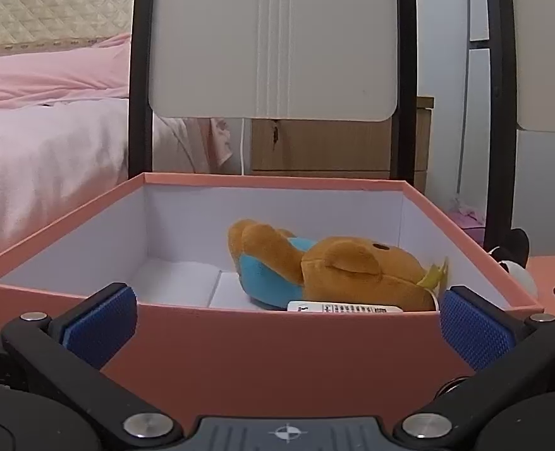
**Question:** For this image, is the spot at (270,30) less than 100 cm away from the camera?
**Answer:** yep

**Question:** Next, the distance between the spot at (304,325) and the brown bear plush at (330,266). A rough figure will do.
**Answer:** 16 cm

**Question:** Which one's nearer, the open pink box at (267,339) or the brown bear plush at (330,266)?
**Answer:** the open pink box

